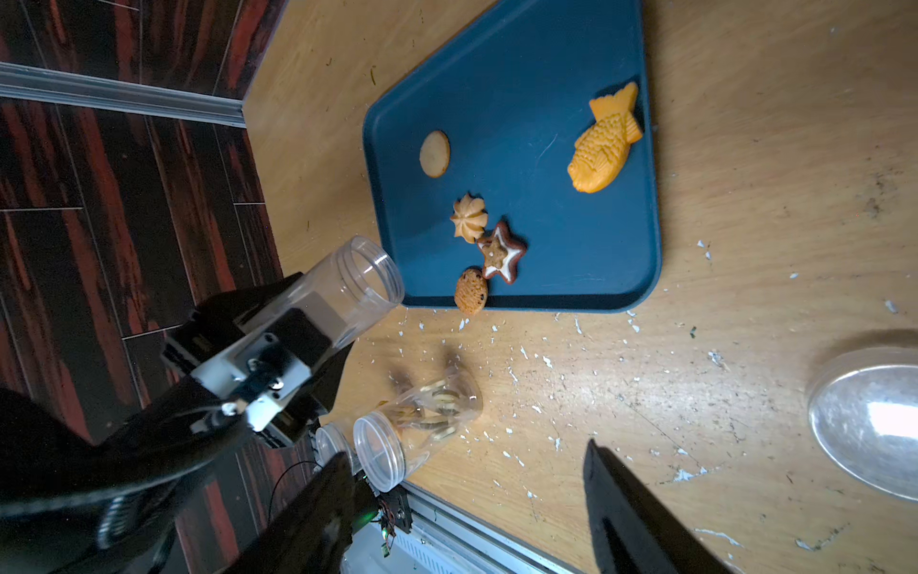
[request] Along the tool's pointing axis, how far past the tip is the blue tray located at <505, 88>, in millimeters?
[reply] 236 mm
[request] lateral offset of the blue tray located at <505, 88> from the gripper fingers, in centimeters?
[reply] right 3.0 cm
